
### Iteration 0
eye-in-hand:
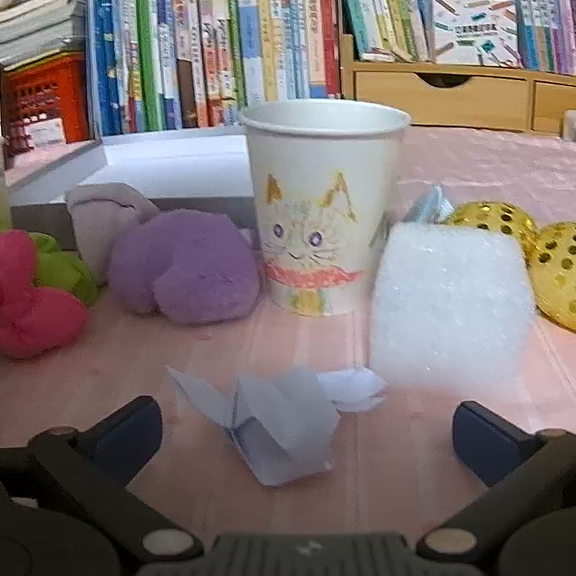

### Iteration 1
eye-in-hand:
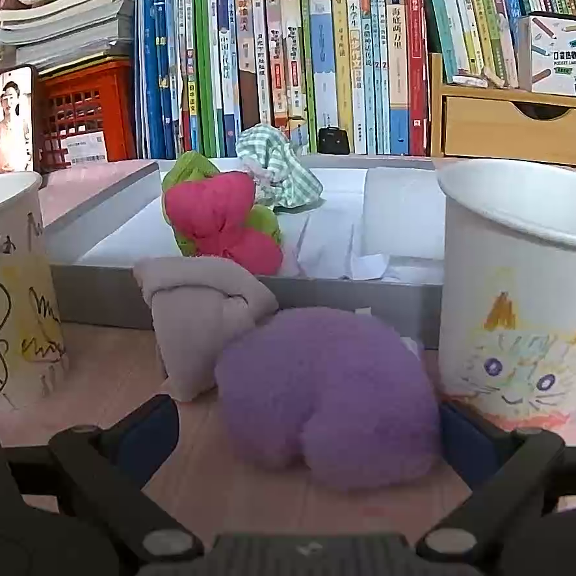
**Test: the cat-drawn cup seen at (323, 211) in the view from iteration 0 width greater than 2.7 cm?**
Yes.

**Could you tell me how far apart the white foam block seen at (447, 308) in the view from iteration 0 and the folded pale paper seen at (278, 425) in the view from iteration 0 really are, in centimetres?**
6.9 cm.

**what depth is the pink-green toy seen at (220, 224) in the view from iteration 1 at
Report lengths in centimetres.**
22.5 cm.

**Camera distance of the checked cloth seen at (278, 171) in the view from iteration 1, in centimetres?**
34.4 cm.

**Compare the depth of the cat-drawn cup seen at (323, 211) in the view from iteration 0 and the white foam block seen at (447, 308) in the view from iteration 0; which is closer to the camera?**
The white foam block.

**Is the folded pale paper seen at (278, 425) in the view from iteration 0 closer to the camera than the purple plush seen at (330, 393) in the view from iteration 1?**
Yes.

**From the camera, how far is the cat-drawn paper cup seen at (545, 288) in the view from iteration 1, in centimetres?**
11.3 cm.

